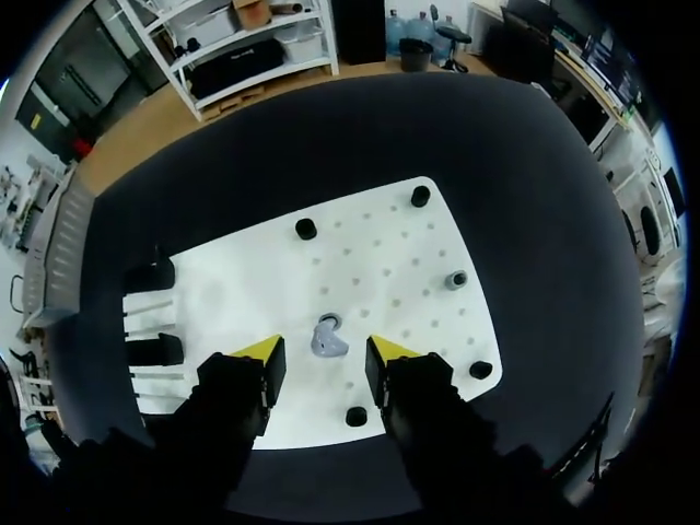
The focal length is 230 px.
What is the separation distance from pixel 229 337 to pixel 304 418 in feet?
0.24

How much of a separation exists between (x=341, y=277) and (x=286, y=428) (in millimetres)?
107

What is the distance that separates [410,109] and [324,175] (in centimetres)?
12.1

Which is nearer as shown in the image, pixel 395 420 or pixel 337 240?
pixel 395 420

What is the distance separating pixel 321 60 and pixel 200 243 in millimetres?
1809

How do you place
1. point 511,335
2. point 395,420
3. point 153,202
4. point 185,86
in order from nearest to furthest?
point 395,420, point 511,335, point 153,202, point 185,86

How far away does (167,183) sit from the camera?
0.20m

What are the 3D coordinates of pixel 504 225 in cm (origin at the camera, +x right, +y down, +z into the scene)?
(13.4, -2.3, 14.6)

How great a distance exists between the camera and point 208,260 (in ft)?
0.51

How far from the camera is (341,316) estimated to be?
135 mm

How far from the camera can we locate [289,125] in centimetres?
20.0

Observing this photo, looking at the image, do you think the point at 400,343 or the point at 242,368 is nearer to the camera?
the point at 242,368

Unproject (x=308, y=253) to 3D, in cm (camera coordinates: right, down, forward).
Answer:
(-1.7, -0.1, 15.0)

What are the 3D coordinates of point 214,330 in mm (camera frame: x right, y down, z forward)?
(-83, 52, 139)

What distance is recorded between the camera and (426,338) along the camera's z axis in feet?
0.41

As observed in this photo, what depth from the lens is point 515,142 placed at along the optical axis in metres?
0.17

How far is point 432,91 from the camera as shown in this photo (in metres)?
0.20

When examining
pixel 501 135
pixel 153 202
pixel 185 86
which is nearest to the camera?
pixel 501 135

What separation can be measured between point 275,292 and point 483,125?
25.8 centimetres

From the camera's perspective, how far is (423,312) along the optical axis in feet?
0.43

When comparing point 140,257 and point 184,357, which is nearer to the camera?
point 184,357

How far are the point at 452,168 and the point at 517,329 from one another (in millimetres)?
138

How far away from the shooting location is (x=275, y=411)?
0.12m
